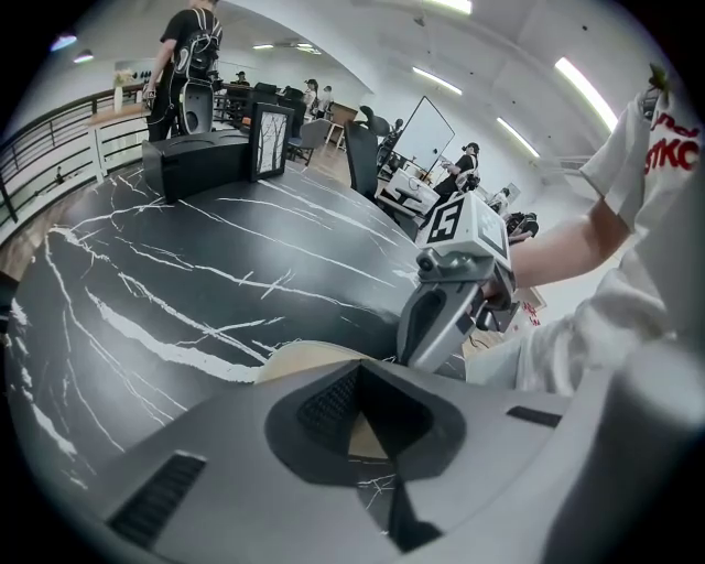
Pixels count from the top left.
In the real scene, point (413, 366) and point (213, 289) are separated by 20.9 cm, point to point.
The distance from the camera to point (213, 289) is 14.2 cm.
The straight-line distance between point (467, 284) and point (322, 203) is 32.0 cm.
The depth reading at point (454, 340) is 13.2 cm.
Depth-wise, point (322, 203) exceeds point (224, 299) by 19.9 cm.
